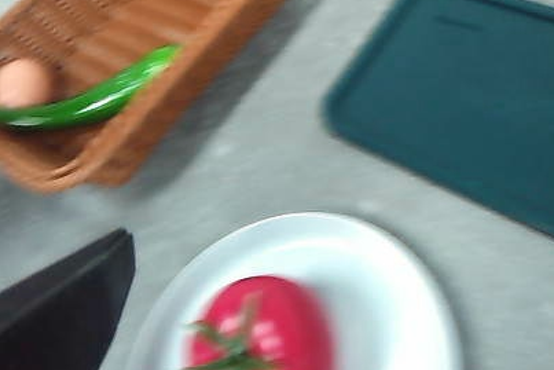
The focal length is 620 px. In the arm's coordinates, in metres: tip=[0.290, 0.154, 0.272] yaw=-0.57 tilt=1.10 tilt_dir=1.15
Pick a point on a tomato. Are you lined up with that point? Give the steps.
Tomato: pixel (255, 350)
Going straight down, the gripper lands: below the picture
Gap right in the picture ≈ -0.103 m
Gap up in the picture ≈ 0.046 m
Picture right, in the arm's axes = (cos(yaw), sin(yaw)) = (cos(-0.57), sin(-0.57)) = (0.842, -0.540)
Picture up, in the arm's axes = (-sin(yaw), cos(yaw)) = (0.540, 0.842)
Move = gap right * picture right + gap up * picture up = -0.103 * (0.842, -0.540) + 0.046 * (0.540, 0.842) = (-0.062, 0.094) m
Target = tip + move = (0.290, 0.154) + (-0.062, 0.094) = (0.228, 0.248) m
Length of the move = sqrt((-0.062)^2 + 0.094^2) = 0.113 m
Lined up (within 0.02 m)? 0.113 >= 0.02, so no
